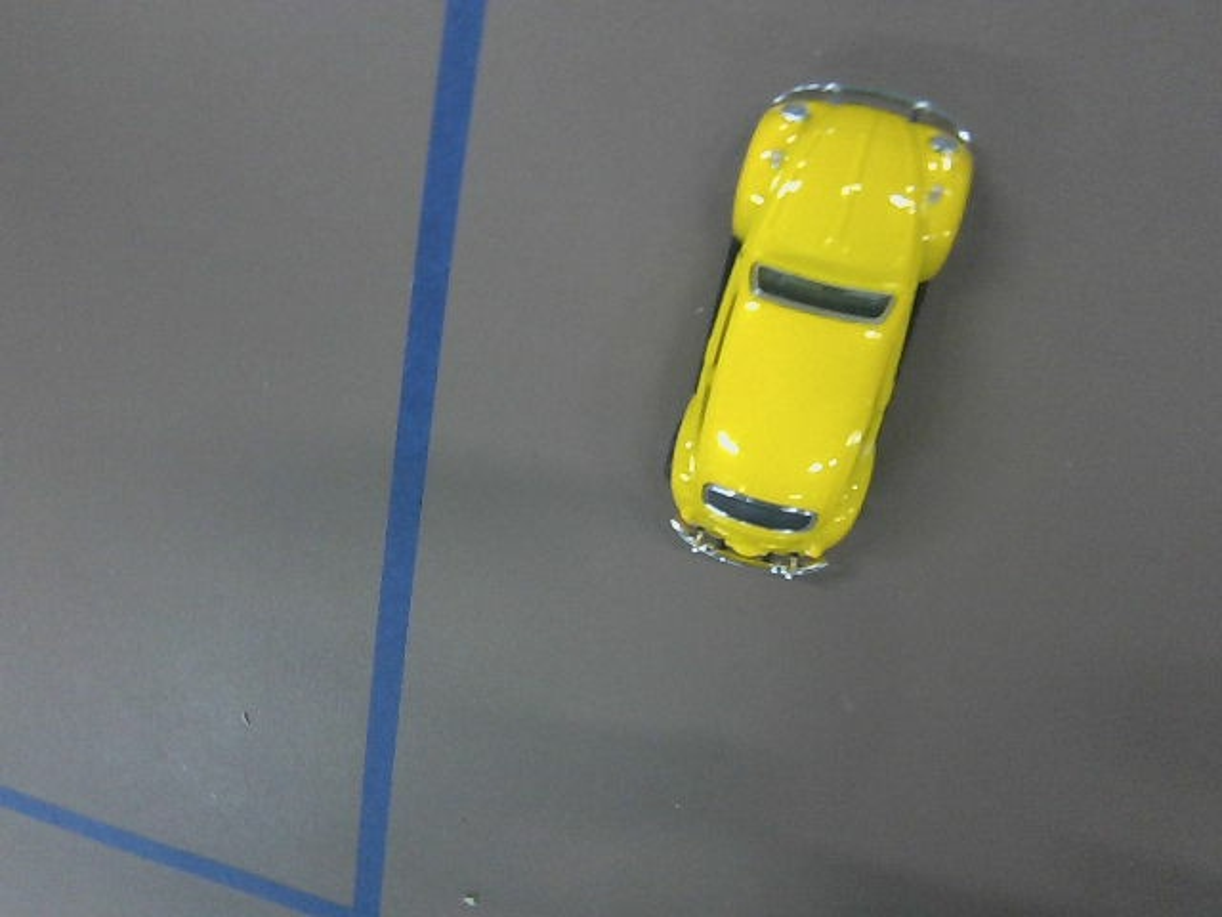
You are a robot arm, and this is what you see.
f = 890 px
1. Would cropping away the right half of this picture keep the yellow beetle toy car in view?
no
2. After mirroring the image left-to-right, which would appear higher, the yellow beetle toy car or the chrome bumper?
the yellow beetle toy car
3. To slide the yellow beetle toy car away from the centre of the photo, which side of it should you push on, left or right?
left
